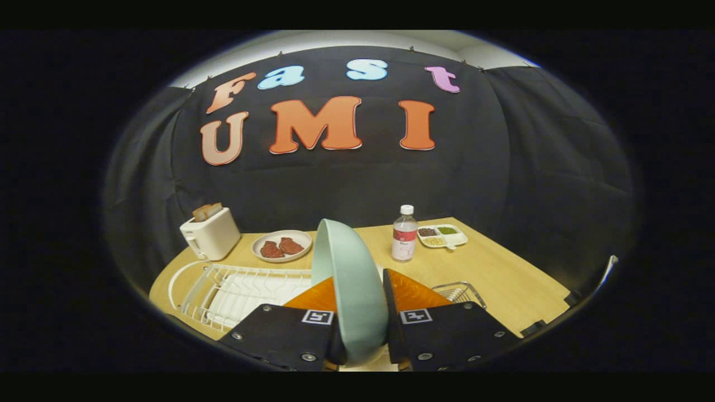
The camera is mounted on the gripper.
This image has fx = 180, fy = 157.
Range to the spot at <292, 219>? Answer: About 658 mm.
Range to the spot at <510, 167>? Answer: About 650 mm.
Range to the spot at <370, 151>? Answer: About 603 mm.
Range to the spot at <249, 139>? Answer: About 532 mm.
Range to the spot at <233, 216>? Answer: About 625 mm.
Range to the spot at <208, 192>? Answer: About 578 mm.
